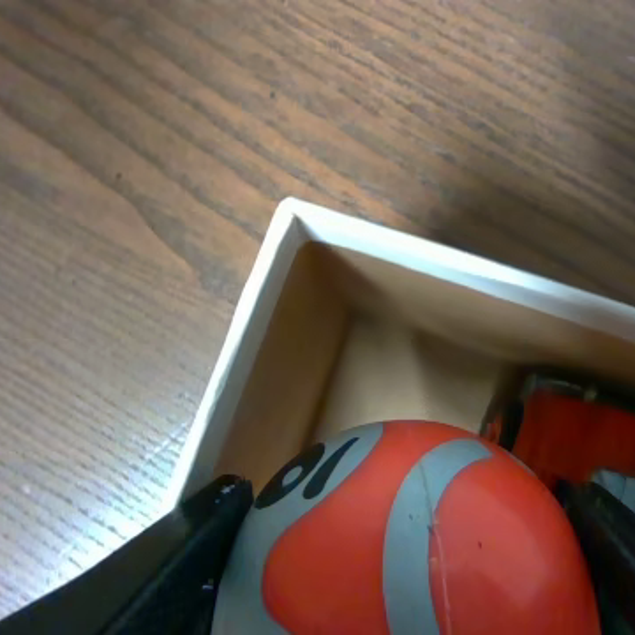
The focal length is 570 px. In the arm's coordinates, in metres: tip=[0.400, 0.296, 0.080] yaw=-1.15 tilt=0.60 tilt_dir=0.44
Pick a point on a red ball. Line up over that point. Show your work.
Red ball: pixel (404, 538)
Spot straight below the gripper: (404, 525)
Error right in the picture ~ 0.000 m
Error up in the picture ~ 0.003 m
Picture right, in the arm's axes = (cos(yaw), sin(yaw)) = (cos(-1.15), sin(-1.15)) = (0.408, -0.913)
Picture up, in the arm's axes = (-sin(yaw), cos(yaw)) = (0.913, 0.408)
Move = error right * picture right + error up * picture up = 0.000 * (0.408, -0.913) + 0.003 * (0.913, 0.408) = (0.003, 0.001) m
Target = tip + move = (0.400, 0.296) + (0.003, 0.001) = (0.403, 0.297) m
Distance to move = sqrt(0.003**2 + 0.001**2) = 0.003 m
Lined up before moving (within 0.02 m)? 0.003 < 0.02, so yes
